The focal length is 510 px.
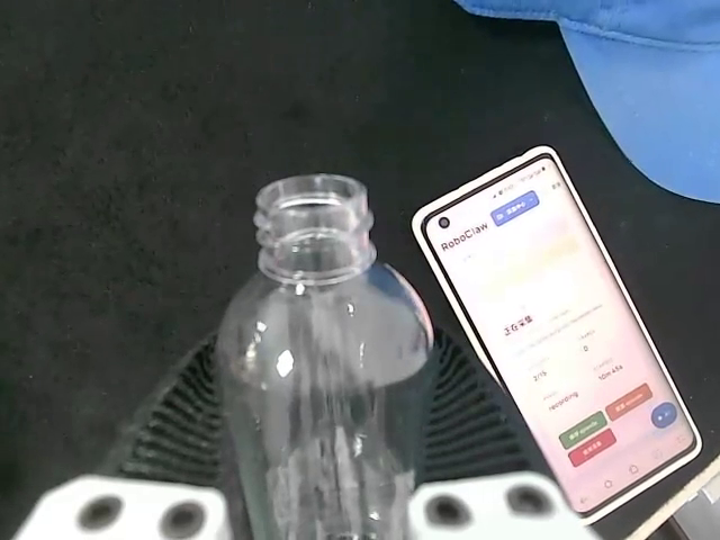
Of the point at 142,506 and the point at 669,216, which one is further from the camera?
the point at 669,216

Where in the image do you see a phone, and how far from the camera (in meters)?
(552, 336), 0.241 meters

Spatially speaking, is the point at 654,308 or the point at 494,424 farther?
the point at 654,308

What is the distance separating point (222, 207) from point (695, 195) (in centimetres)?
23.0

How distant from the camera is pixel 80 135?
219mm

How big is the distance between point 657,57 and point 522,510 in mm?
246

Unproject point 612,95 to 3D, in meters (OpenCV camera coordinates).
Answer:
(0.118, -0.085, 0.247)

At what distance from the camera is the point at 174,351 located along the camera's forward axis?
0.219 meters

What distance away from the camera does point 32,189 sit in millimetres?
216

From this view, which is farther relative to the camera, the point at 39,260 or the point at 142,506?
the point at 39,260

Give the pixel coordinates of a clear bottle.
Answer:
(327, 384)

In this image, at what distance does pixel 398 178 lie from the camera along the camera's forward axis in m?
0.235

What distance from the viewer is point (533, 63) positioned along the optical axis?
0.807 ft

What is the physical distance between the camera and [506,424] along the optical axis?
94mm

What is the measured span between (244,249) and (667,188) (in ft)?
0.679

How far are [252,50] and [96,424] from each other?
176mm

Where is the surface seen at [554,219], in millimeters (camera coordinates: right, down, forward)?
(89, -24, 245)

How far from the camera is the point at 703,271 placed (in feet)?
0.837

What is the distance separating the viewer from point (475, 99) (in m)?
0.242
